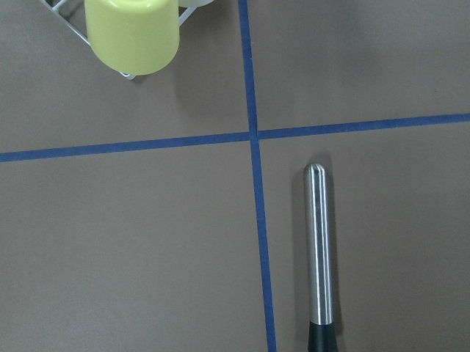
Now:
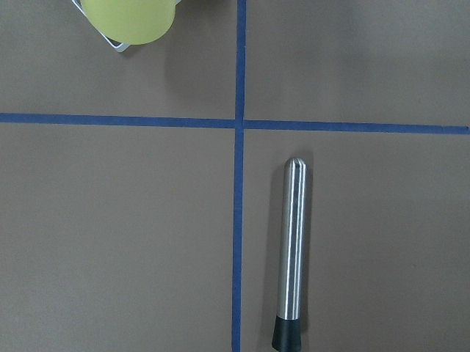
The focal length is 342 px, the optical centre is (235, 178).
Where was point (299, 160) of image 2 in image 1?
[318, 166]
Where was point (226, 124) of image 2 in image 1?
[241, 137]
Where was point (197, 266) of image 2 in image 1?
[226, 279]
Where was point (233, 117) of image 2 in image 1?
[247, 130]
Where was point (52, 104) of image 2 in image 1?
[72, 137]
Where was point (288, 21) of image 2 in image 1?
[292, 27]
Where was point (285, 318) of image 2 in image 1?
[319, 323]
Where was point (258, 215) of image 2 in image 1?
[281, 223]
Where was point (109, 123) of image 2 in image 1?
[127, 149]
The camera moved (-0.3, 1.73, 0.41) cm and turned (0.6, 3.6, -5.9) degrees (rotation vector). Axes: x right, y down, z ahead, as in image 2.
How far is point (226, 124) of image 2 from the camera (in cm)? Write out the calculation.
Same point in image 1: (241, 137)
Lens distortion: small
Without the rotation = (241, 137) rotated by (-0.6, -3.6, 5.9) degrees = (224, 140)
Disparity in y = 140 - 124 = 16 px
Pixels from centre = 140 - 178 = -38 px
Depth = (focal length × move down - pixels from centre × move ahead) / disparity = (342 × 1.73 - (-38) × 0.41) / 16 = (591.66 - (-15.58)) / 16 = 607.24 / 16 = 38.0 cm
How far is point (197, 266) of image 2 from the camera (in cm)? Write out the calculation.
Same point in image 1: (226, 279)
Lens distortion: small
Without the rotation = (226, 279) rotated by (-0.6, -3.6, 5.9) degrees = (194, 281)
Disparity in y = 281 - 266 = 15 px
Pixels from centre = 281 - 178 = 103 px
Depth = (focal length × move down - pixels from centre × move ahead) / disparity = (342 × 1.73 - 103 × 0.41) / 15 = (591.66 - 42.23) / 15 = 549.43 / 15 = 36.6 cm
